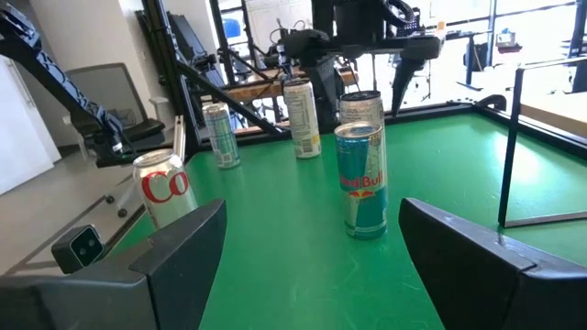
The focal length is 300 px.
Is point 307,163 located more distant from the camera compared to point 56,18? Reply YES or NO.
NO

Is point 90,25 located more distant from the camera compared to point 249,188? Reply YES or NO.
YES

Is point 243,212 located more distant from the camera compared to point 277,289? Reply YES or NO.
YES

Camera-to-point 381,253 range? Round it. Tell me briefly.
Looks like 34 cm.

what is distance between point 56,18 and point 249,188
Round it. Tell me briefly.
392 cm

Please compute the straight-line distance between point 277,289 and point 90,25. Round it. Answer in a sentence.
The distance is about 397 cm.

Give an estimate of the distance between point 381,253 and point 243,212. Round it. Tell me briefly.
Roughly 23 cm in a straight line.

